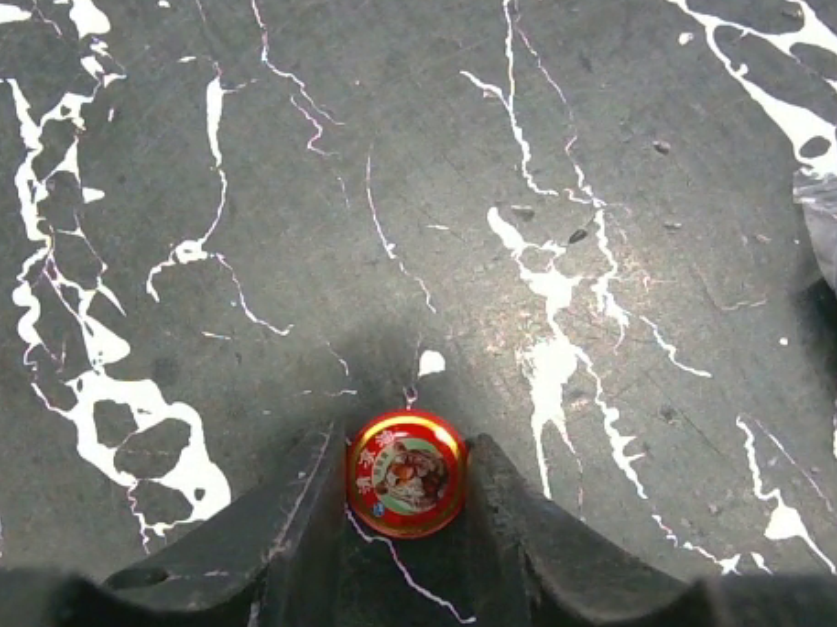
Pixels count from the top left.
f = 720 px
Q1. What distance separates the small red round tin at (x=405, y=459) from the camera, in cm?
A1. 14.2

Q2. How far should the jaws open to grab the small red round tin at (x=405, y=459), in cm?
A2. 1.9

